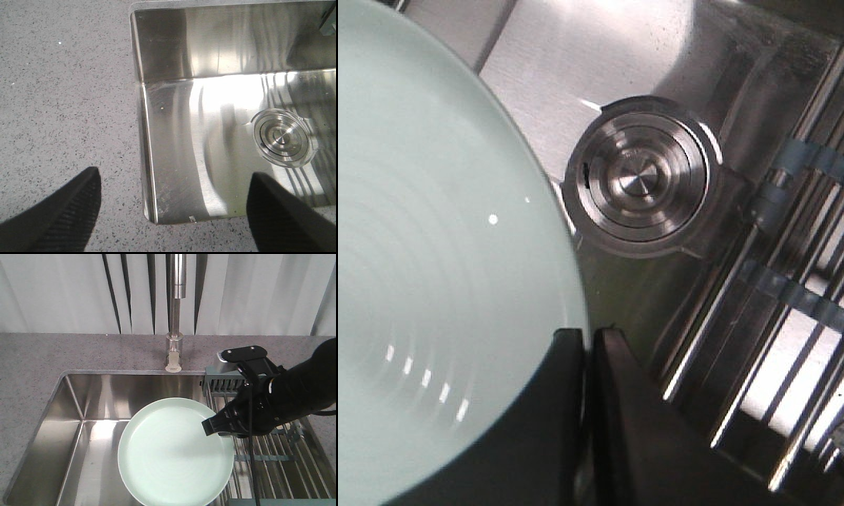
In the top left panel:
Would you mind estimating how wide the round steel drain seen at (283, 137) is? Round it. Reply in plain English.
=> I'd estimate 0.11 m.
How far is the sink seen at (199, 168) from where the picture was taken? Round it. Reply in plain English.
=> About 0.48 m from the camera.
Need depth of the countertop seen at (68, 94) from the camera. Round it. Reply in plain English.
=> About 0.32 m from the camera.
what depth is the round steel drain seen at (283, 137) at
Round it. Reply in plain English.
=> That's 0.54 m.
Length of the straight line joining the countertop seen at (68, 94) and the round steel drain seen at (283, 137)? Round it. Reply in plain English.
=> Best guess: 0.43 m.
